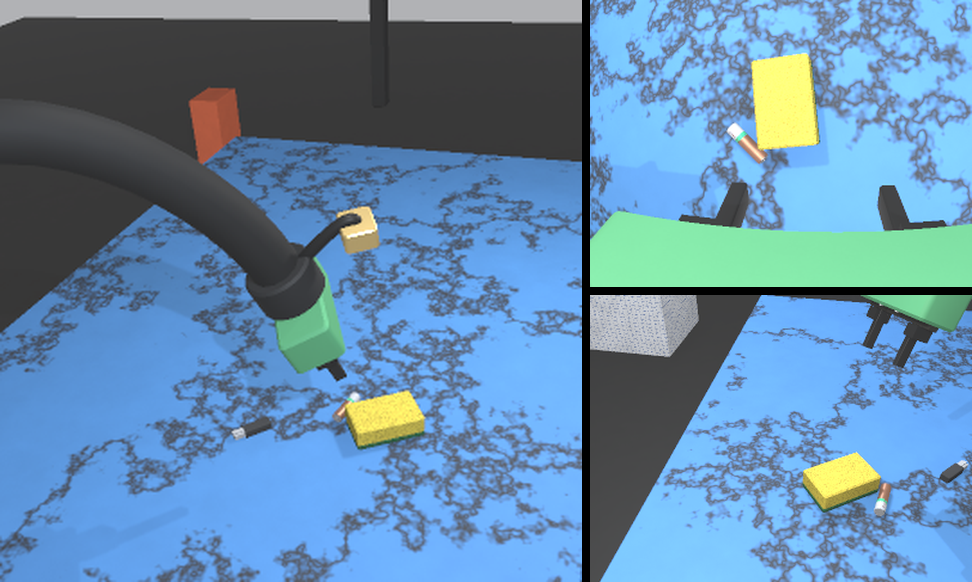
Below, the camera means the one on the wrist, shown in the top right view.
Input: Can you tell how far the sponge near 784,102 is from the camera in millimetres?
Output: Estimated at 300 mm.
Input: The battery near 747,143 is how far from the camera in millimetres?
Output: Estimated at 327 mm.
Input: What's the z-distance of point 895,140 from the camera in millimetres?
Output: Roughly 305 mm from the viewpoint.
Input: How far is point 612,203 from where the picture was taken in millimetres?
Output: Roughly 391 mm.
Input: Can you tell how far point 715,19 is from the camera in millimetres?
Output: Looks like 350 mm.
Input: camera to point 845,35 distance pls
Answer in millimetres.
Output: Roughly 314 mm from the viewpoint.
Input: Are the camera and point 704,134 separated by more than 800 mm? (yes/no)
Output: no
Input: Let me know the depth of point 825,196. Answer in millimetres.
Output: Its depth is about 322 mm.
